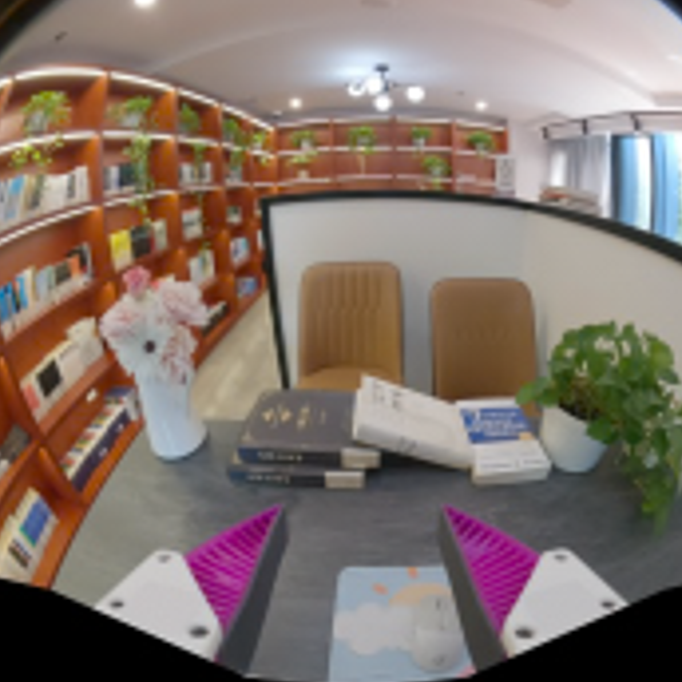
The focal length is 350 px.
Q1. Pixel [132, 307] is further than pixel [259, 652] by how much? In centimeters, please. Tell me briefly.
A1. Depth difference is 19.2 cm.

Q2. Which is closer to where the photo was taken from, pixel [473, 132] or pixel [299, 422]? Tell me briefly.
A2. It's pixel [299, 422].

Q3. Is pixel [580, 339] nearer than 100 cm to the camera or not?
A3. yep

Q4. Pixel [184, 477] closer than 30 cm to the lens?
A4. nope

